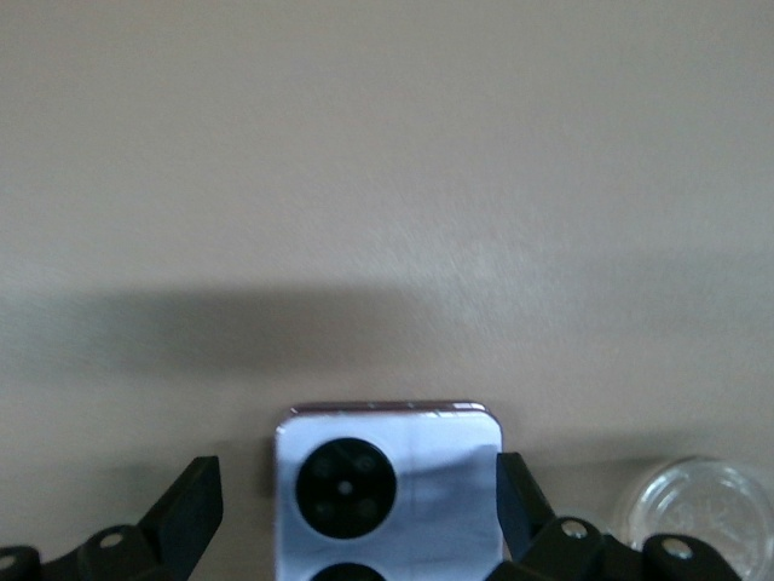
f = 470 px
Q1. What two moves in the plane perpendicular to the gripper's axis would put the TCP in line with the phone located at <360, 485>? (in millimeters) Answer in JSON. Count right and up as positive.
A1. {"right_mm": 1, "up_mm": -5}

